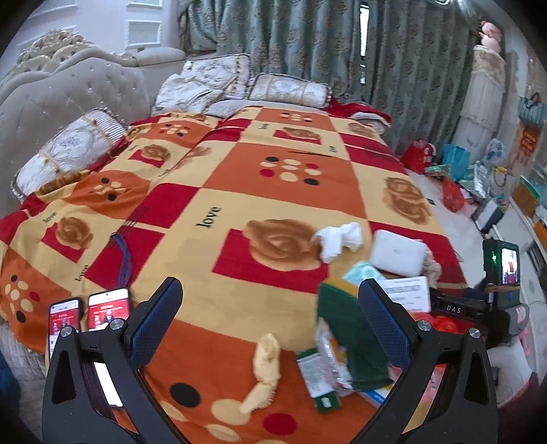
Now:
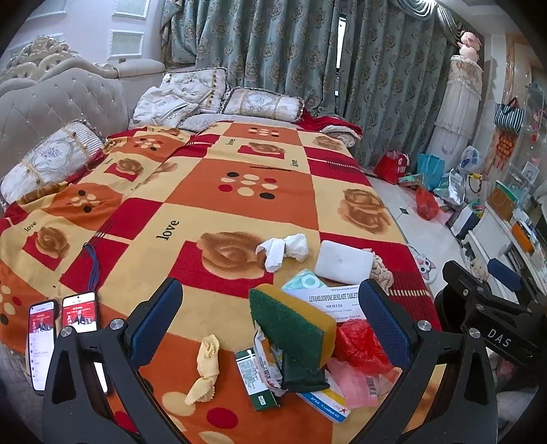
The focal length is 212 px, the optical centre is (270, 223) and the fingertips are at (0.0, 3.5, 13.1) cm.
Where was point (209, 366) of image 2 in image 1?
[269, 369]
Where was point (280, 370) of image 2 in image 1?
[348, 369]
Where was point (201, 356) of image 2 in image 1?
[258, 358]
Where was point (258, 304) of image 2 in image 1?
[329, 299]
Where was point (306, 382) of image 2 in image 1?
[371, 380]
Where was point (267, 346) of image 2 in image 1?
[335, 345]
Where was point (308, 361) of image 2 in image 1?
[377, 358]
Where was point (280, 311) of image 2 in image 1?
[353, 307]
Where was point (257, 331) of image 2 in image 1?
[324, 329]
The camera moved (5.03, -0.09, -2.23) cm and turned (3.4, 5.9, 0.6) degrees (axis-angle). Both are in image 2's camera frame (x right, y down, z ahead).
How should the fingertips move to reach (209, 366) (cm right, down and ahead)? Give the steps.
In image 1: (269, 369)
Lens distortion: too large to triangulate
Estimated depth ≈ 18.3 cm
Right of the camera ≈ -6.7 cm
Down from the camera ≈ 15.4 cm
From the fingertips = (right, down, depth) − fingertips = (-6.7, 15.4, 18.3) − (0.0, 3.5, 13.1) = (-6.7, 11.9, 5.2) cm
Between the fingers? no
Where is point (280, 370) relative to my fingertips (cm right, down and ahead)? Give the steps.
In image 1: (348, 369)
Lens distortion: too large to triangulate
Estimated depth ≈ 17.9 cm
Right of the camera ≈ 1.0 cm
Down from the camera ≈ 15.1 cm
From the fingertips = (right, down, depth) − fingertips = (1.0, 15.1, 17.9) − (0.0, 3.5, 13.1) = (1.0, 11.6, 4.8) cm
Between the fingers? no
